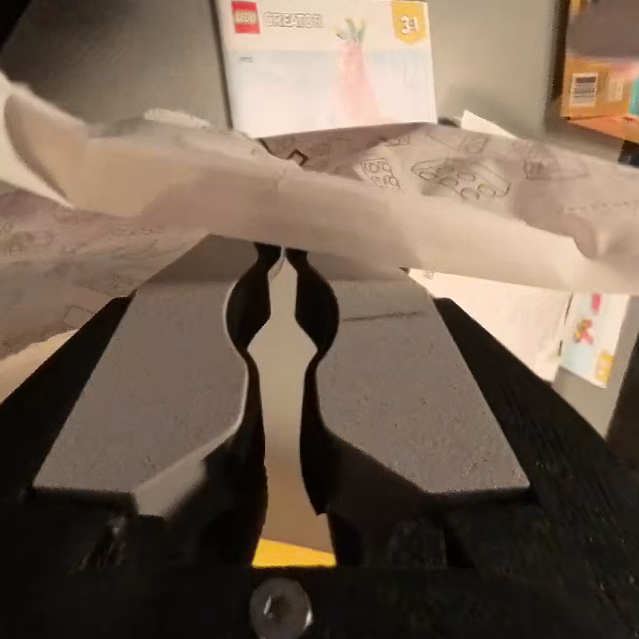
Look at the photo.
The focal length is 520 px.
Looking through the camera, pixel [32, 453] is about 0.070 m away.
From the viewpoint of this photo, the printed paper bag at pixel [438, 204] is 0.095 m away.
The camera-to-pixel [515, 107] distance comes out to 0.499 m.
